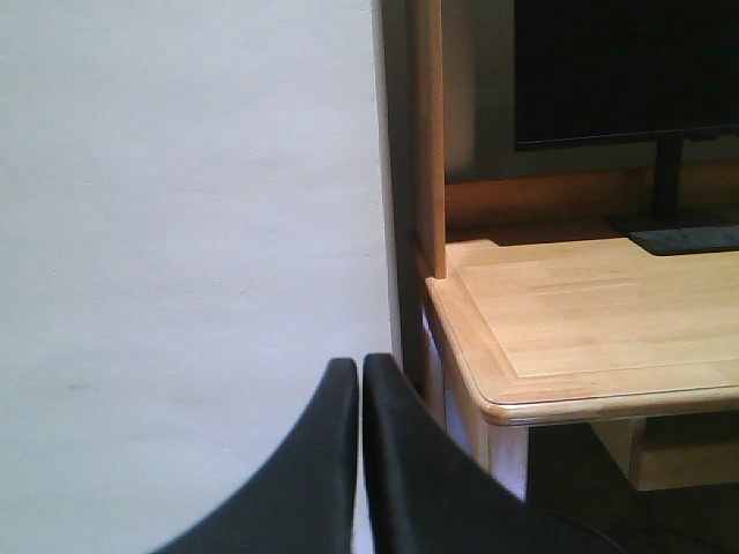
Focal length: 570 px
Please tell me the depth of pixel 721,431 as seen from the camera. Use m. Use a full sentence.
The range from the camera to pixel 721,431 is 0.536 m.
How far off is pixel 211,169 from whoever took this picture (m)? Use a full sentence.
Pixel 211,169 appears at a camera distance of 0.733 m.
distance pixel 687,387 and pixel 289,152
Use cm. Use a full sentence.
A straight line from pixel 687,387 to pixel 289,152 would be 50.0 cm long.
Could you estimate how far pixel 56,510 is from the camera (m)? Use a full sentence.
From the lens, pixel 56,510 is about 0.907 m away.
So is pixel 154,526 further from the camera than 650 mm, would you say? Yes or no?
yes
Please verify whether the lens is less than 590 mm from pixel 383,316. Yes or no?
no
